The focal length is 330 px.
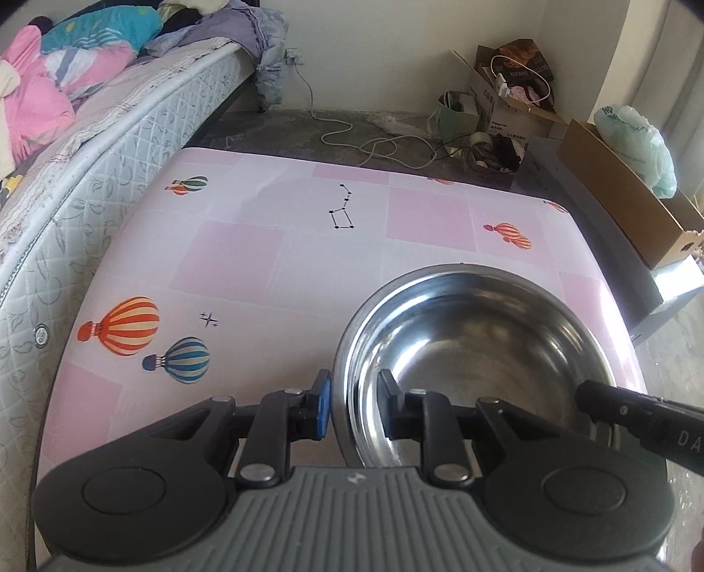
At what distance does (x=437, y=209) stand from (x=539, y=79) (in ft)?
3.98

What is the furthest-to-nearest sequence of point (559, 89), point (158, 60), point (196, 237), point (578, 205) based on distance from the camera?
point (559, 89), point (158, 60), point (578, 205), point (196, 237)

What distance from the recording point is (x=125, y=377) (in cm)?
22.6

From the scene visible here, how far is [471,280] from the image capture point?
182 mm

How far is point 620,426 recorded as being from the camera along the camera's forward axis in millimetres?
118

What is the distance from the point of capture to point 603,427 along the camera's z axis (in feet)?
0.42

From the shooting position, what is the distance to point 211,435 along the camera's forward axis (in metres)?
0.07

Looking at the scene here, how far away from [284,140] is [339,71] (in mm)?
464

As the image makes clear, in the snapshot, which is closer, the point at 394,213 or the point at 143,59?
the point at 394,213

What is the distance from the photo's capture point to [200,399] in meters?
0.23

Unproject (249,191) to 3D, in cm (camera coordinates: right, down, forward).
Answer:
(-12.6, -13.2, 36.5)

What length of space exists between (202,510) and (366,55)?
168.0 cm

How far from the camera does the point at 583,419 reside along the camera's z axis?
0.482 feet

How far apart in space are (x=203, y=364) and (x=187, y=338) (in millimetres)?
31

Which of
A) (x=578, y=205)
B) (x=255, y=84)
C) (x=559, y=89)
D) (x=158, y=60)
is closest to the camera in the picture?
(x=578, y=205)

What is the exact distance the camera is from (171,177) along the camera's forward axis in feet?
1.21

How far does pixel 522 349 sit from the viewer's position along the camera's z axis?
185mm

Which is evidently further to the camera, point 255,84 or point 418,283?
point 255,84

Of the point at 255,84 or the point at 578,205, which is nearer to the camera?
the point at 578,205

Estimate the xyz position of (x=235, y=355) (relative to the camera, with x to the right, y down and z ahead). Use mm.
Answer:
(-97, 44, 251)

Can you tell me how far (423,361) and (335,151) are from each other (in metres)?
1.26

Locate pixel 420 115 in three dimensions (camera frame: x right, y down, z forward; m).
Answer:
(0.328, -0.929, 1.438)

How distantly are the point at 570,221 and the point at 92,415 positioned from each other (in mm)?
606
